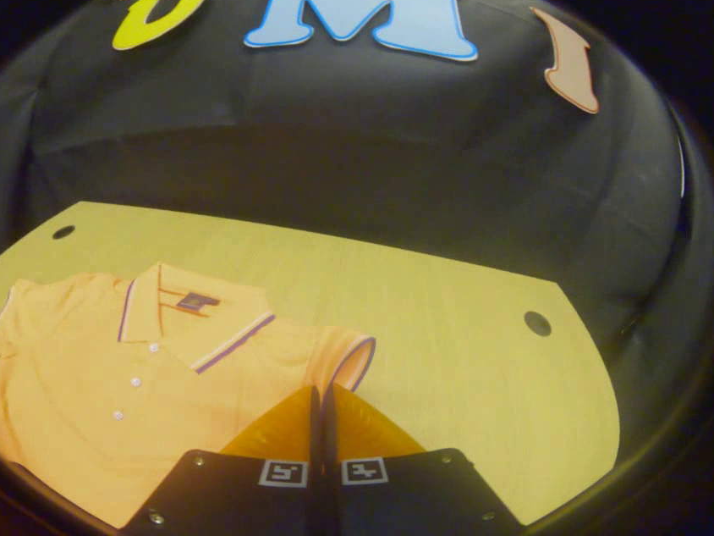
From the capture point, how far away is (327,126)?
1.079 ft

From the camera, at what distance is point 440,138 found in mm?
333

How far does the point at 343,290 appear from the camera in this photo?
302 mm

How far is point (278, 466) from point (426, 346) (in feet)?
0.698

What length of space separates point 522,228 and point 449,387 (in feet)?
1.117

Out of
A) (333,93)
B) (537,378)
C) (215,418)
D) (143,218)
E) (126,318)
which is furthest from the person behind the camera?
(143,218)

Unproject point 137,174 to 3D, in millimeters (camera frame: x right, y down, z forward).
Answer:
(-404, -206, 353)

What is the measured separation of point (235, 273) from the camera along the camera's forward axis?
292mm

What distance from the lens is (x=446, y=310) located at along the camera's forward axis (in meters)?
0.301

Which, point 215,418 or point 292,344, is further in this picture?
point 292,344

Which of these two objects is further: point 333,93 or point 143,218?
point 143,218

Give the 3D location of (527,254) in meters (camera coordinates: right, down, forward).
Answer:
(0.317, -0.029, 0.427)

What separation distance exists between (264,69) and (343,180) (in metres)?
0.237

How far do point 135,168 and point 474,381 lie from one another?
2.077 feet

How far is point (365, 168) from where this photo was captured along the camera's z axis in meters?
0.364

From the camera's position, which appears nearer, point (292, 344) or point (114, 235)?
point (292, 344)

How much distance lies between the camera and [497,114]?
0.986ft

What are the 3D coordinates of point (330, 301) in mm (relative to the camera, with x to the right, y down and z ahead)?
(-28, 40, 285)

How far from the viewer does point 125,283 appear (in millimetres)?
224

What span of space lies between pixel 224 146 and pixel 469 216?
40.0cm

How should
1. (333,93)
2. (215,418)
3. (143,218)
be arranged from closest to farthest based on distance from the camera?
(215,418) < (333,93) < (143,218)

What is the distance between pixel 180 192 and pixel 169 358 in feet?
1.143

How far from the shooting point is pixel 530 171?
34.4cm
